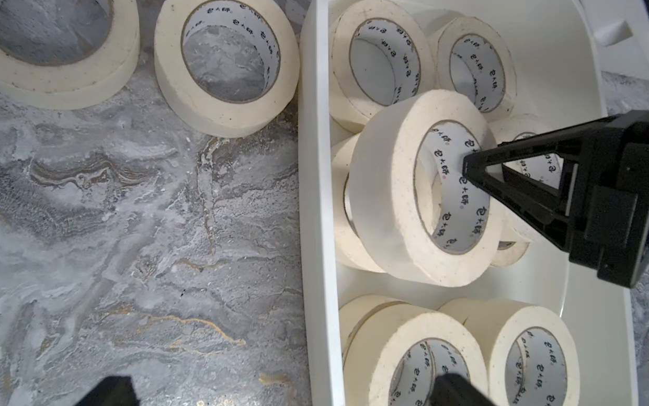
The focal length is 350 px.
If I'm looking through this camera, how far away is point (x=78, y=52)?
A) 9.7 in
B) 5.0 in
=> A
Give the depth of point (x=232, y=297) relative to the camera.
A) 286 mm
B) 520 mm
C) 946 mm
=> A
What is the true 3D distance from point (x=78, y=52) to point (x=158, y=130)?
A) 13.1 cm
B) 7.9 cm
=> B
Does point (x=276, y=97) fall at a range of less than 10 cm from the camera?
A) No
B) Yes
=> A
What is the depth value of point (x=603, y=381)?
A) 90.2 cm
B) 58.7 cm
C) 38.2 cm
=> C
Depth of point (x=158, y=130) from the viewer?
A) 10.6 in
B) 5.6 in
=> A
